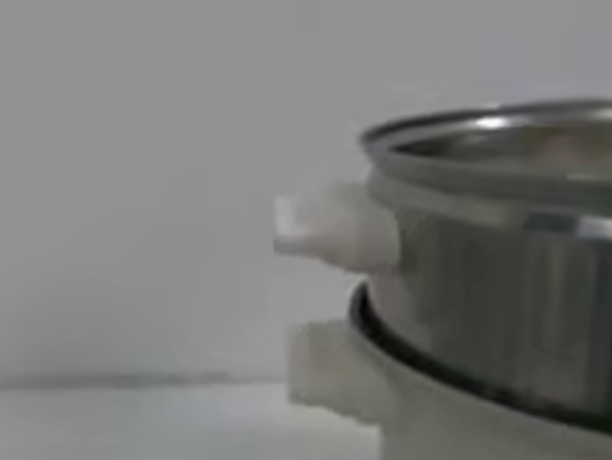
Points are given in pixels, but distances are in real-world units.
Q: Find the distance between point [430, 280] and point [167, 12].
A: Approx. 16.1 inches.
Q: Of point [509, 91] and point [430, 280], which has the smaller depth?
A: Point [430, 280].
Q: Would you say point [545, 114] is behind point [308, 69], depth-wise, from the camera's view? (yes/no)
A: No.
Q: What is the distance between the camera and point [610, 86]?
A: Approx. 28.0 inches.
